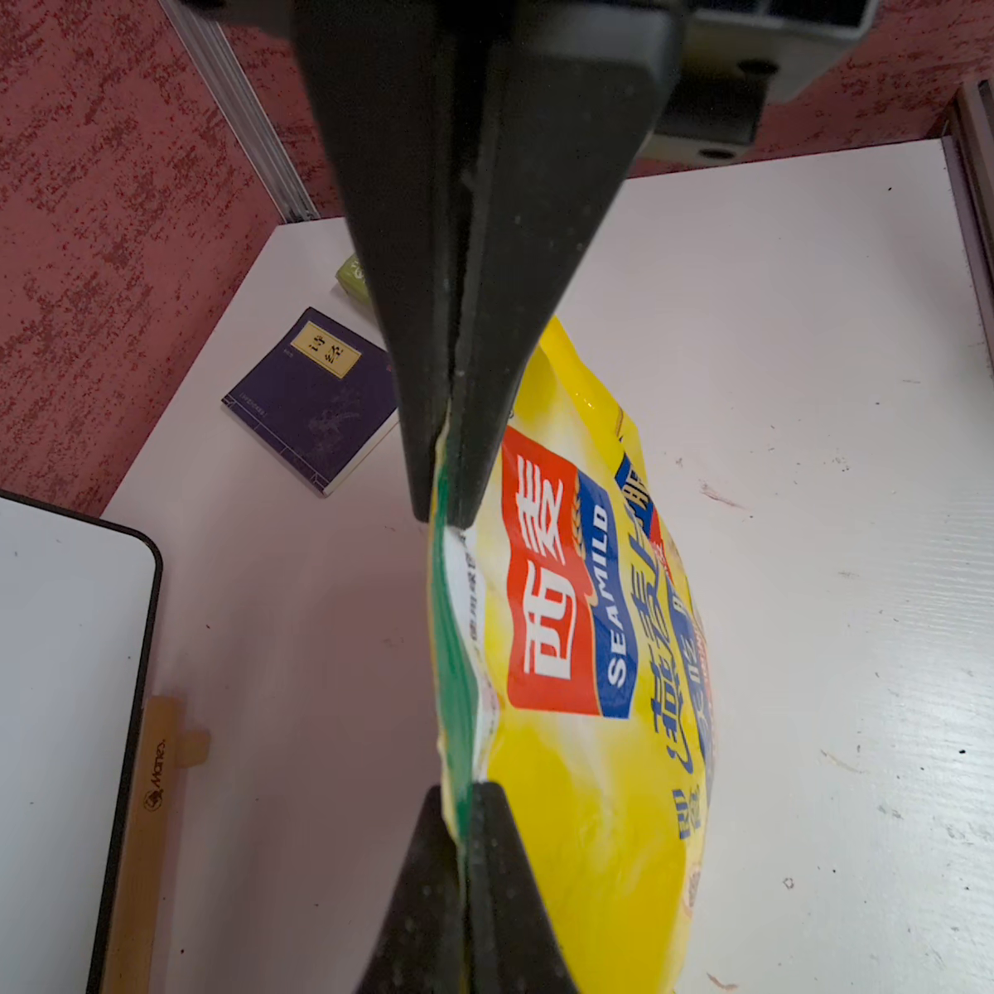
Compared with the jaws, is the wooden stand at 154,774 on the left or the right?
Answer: Easy: left.
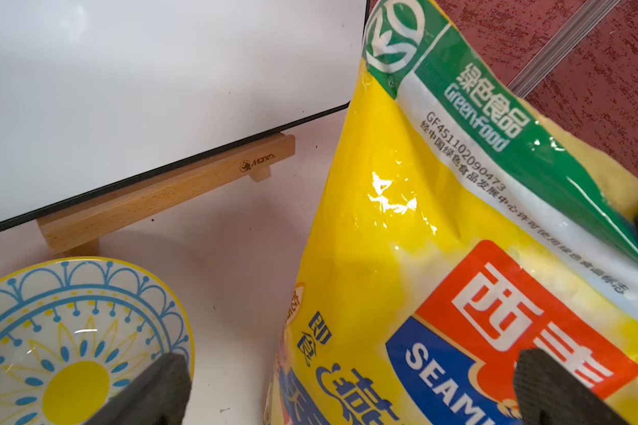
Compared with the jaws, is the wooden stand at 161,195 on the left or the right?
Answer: Easy: left.
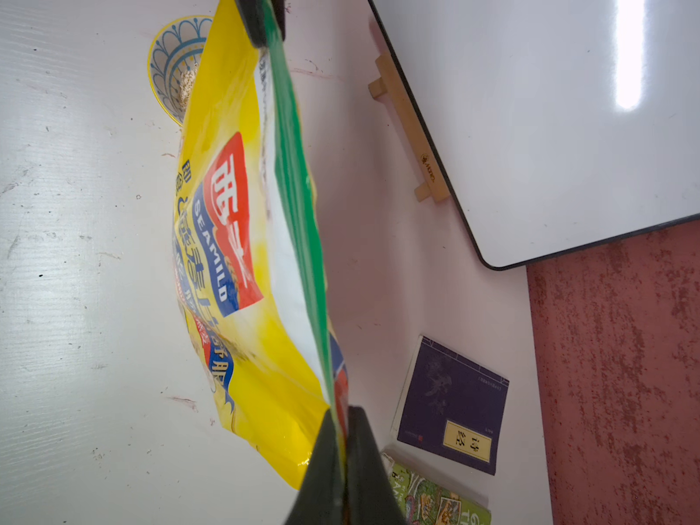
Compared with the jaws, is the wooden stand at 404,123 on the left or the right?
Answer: Easy: right.
